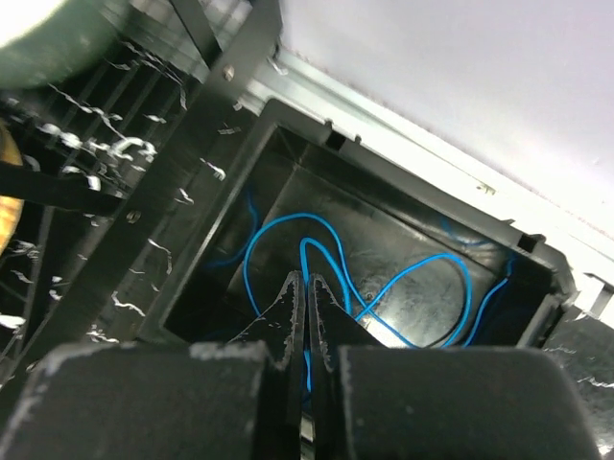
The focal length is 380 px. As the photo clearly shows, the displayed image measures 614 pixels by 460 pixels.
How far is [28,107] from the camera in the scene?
0.252 meters

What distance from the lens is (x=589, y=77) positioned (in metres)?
0.155

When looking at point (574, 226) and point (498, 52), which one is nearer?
point (498, 52)

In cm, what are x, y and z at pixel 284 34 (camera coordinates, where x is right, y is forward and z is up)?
(-1.9, 26.7, 14.3)

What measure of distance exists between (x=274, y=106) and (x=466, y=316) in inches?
6.49

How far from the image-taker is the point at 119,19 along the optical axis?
0.215 metres

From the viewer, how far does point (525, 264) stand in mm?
165

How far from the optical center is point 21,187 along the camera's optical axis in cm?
13.2

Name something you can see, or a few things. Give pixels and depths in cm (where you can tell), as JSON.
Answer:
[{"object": "blue cable", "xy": [306, 215]}, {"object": "black bin", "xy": [498, 239], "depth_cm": 15.0}]

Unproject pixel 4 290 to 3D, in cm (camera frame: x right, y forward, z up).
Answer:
(-20.6, 25.0, -3.8)

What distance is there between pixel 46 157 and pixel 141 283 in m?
0.107

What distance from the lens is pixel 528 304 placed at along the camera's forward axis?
7.59 inches

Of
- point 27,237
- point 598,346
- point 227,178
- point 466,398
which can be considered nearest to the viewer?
point 466,398

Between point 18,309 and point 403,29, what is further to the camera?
point 18,309

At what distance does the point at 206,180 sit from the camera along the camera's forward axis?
0.799ft

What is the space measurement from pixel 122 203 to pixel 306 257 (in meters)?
0.107

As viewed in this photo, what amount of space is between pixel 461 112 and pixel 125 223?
20.9 cm

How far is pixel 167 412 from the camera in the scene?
0.031 m
